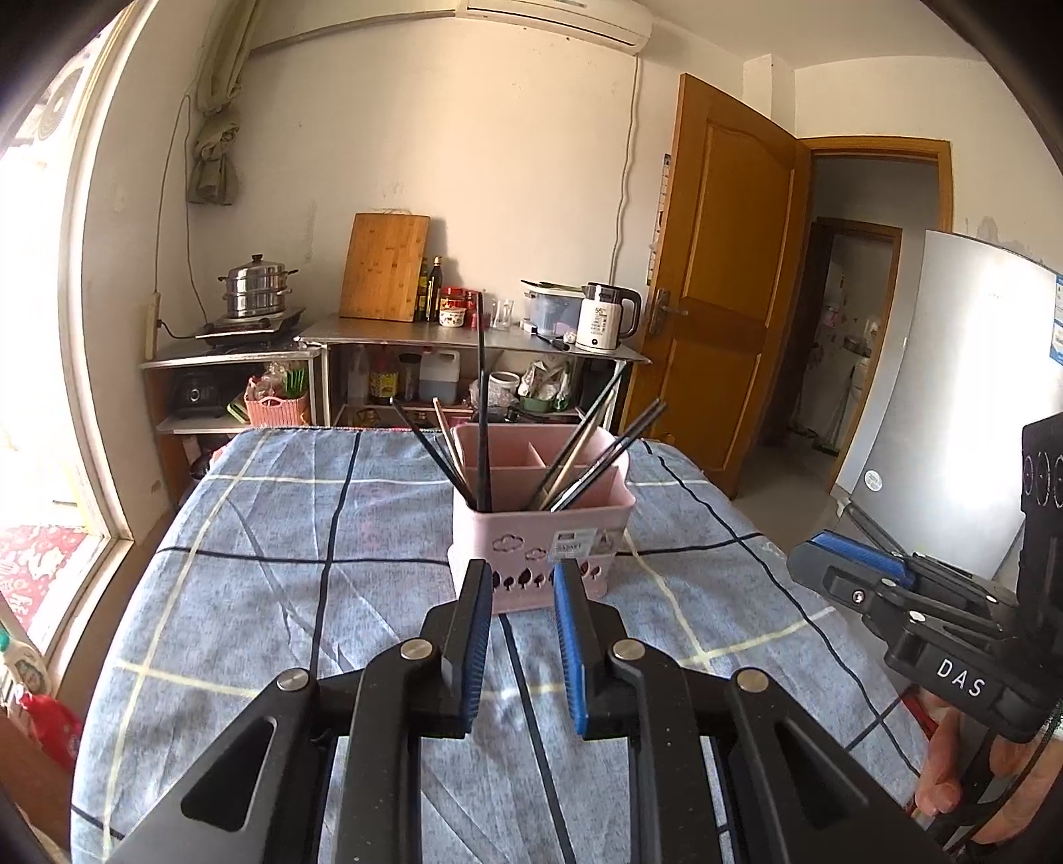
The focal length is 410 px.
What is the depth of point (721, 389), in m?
1.67
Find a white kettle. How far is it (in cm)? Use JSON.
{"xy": [603, 301], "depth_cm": 128.1}
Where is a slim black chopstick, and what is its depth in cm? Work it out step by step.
Pixel: (566, 499)
Opposite edges: (553, 512), (663, 403)
Size in the image = √((663 - 553)² + (512 - 403)²) = 155 px
True size ≈ 12.0 cm
Distance = focal length × true size / size in the image = 410 × 12.0 / 155 = 31.7 cm
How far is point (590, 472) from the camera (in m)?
0.31
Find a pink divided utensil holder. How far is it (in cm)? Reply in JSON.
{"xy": [522, 547], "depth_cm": 32.6}
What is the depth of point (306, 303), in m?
1.41
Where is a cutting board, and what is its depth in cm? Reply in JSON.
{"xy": [385, 250], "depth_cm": 136.1}
